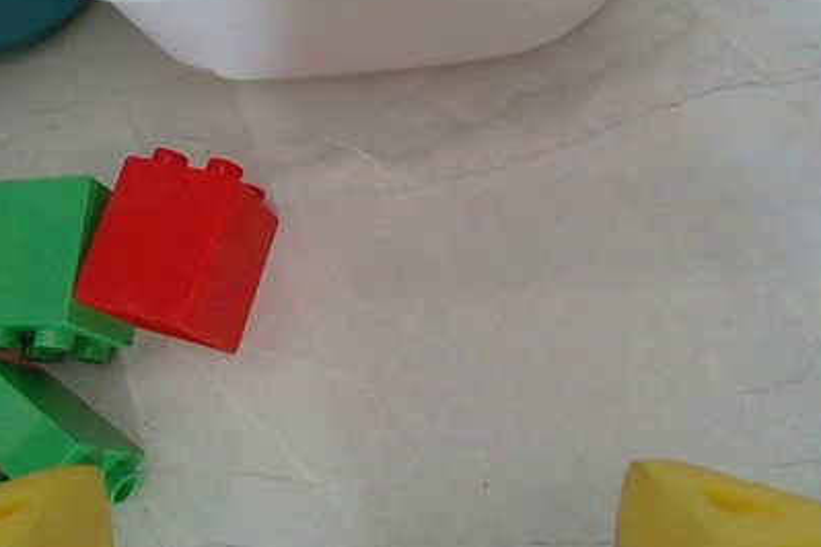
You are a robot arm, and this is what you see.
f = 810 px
Prompt: Which side should I shove the green brick at pixel 36,231 from, left or right, so it slides out of the frame across the more distant side edge?
Response: left

Prompt: From which side should air be blown at the red lego at pixel 182,241 to move it toward the photo's middle, left or right?
Response: left

Prompt: Which way, left or right, would the red lego at pixel 182,241 travel in the picture if someone kicked it straight away from the green brick at pixel 36,231?
Response: right

